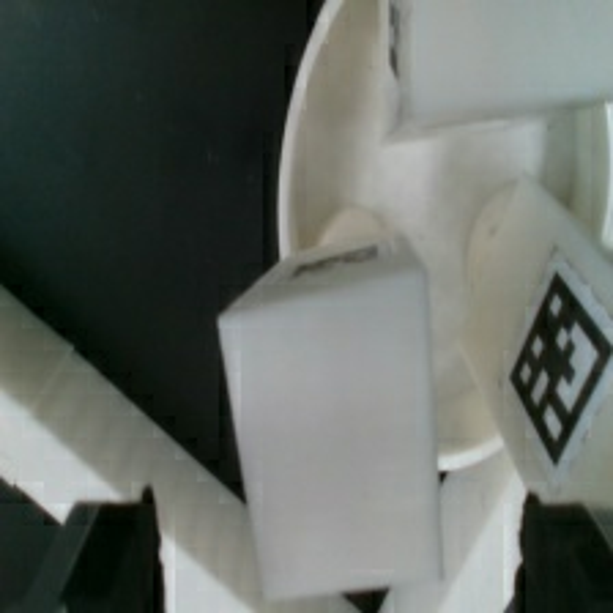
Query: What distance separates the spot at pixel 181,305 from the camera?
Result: Roughly 17.5cm
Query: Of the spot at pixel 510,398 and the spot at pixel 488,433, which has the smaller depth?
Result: The spot at pixel 510,398
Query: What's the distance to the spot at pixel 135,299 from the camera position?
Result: Roughly 17.5cm
